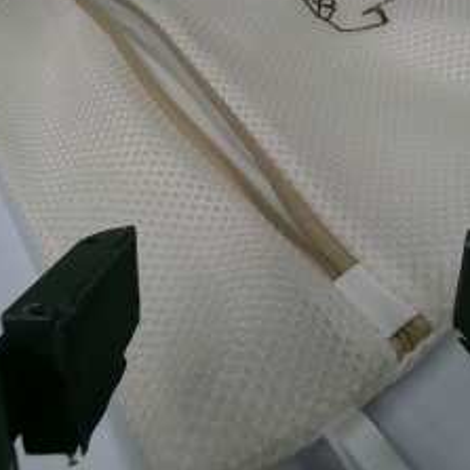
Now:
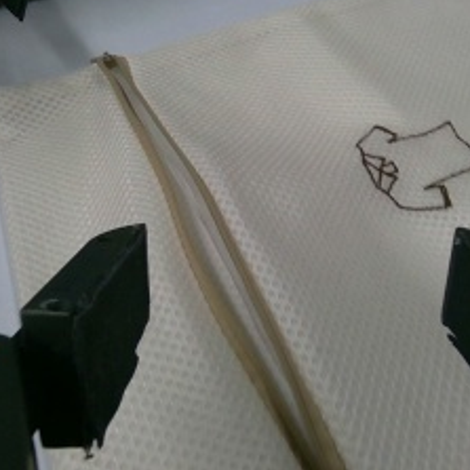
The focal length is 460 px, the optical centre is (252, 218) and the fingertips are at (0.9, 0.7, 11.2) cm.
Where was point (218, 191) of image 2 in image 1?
[175, 33]
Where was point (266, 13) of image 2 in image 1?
out of view
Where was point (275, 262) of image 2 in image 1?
[239, 82]
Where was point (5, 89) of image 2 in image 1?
out of view
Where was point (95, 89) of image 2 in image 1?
out of view
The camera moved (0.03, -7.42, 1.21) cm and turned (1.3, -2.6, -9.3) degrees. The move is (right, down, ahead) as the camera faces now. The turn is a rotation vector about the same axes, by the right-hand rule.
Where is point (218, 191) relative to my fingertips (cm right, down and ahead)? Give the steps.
Match in image 1: (175, 33)
Lens distortion: small
With the camera's turn undone = (175, 33) rotated by (-1.3, 2.6, 9.3) degrees = (226, 38)
Disparity in y = 38 - 191 = -153 px
Pixels from centre = 38 - 218 = -180 px
Depth = (focal length × move down - pixels from centre × move ahead) / disparity = (460 × (-7.42) - (-180) × 1.21) / (-153) = (-3413.2 - (-217.8)) / (-153) = -3195.4 / (-153) = 20.9 cm
Right of the camera = (x - centre x) × depth / focal length = (218 - 252) × 20.9 / 460 = -1.5 cm
Down from the camera = (y - centre y) × depth / focal length = (191 - 218) × 20.9 / 460 = -1.2 cm
From the fingertips = (right, down, depth) - fingertips = (-1.5, -1.2, 20.9) - (0.9, 0.7, 11.2) = (-2.4, -1.9, 9.7) cm
Between the fingers? no
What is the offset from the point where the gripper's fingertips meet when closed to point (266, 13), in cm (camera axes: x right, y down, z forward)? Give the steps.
Match in image 1: out of view, so can't triangulate
Depth ≈ 31.2 cm
Right of the camera = (x - centre x) × depth / focal length = (266 - 252) × 31.2 / 460 = 0.9 cm
Down from the camera = (y - centre y) × depth / focal length = (13 - 218) × 31.2 / 460 = -13.9 cm
From the fingertips = (right, down, depth) - fingertips = (0.9, -13.9, 31.2) - (0.9, 0.7, 11.2) = (0.0, -14.6, 20.0) cm
Between the fingers? no
